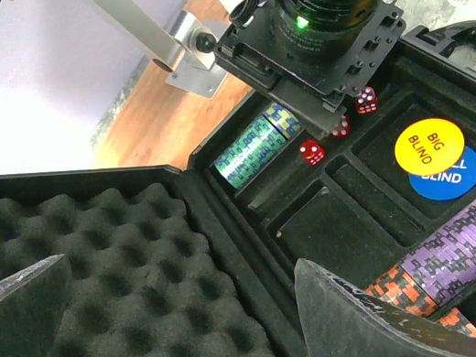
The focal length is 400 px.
Input: How far away along the pointing direction is the blue disc at 444,186 from the gripper fingertips? Roughly is fine.
Output: about 5 in
Input: L/R offset to the blue disc at 444,186 from the tips? Roughly is fine.
Output: right: 8 in
